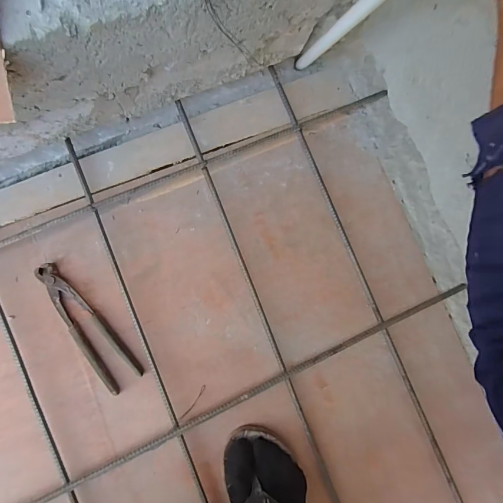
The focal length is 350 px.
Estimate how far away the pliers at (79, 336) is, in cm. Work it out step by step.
Opposite edges: (34, 274), (120, 389)
True span parallel to the image plane ≈ 21.4 cm
Span in pixels = √((120 - 34)² + (389 - 274)²) = 144 px
Depth = focal length × true span / span in pixels = 350 × 21.4 / 144 = 52.0 cm
